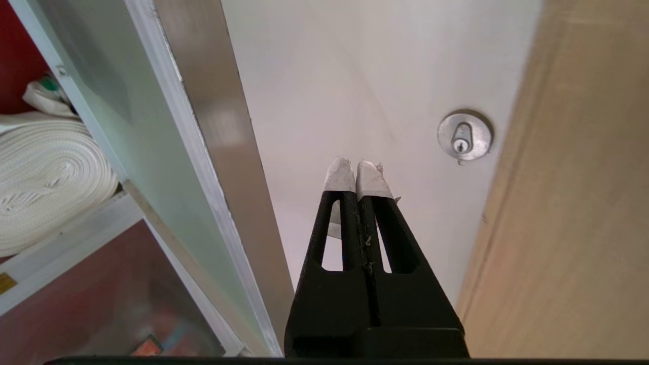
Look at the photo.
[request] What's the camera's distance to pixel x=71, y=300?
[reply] 676 millimetres
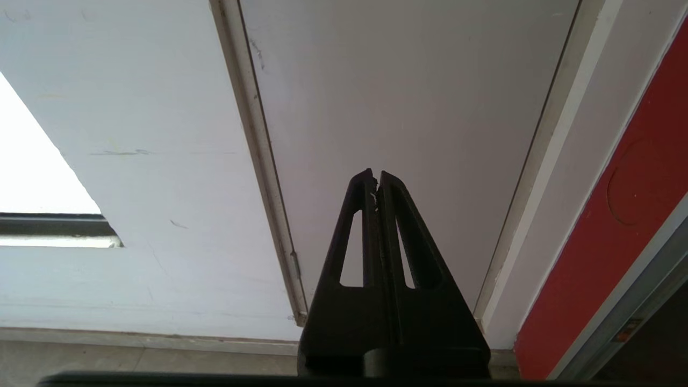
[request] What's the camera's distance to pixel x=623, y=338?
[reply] 667 millimetres
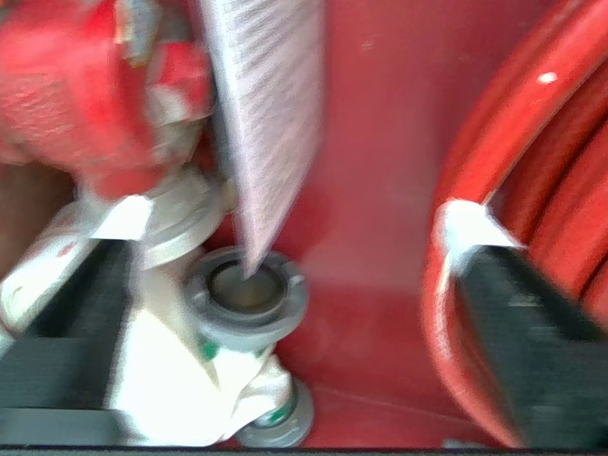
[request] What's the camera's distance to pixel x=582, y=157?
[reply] 187 millimetres
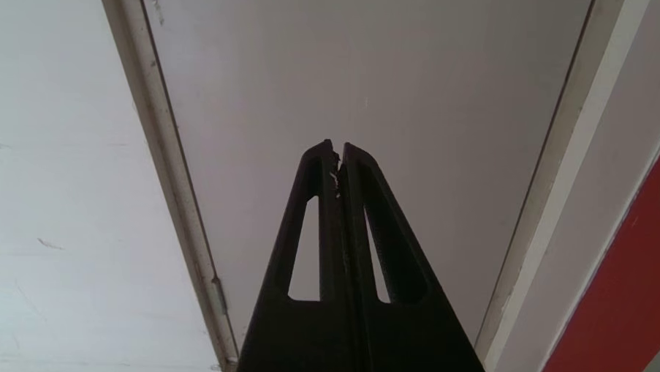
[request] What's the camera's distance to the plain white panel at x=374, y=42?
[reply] 568 millimetres
